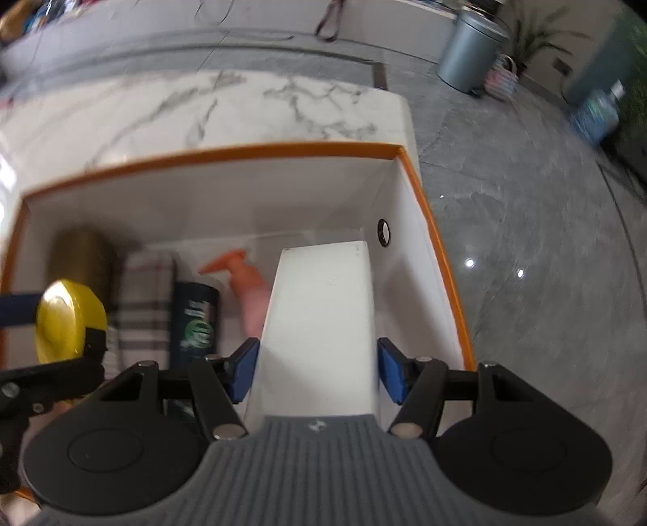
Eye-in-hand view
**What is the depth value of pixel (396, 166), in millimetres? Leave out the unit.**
217

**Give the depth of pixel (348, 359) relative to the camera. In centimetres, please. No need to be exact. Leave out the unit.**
12

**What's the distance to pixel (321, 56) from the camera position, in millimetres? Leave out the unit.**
1137

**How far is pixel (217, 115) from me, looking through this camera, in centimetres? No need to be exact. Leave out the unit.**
35

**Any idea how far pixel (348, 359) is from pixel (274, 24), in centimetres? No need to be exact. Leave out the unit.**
170

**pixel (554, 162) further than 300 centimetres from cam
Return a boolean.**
False

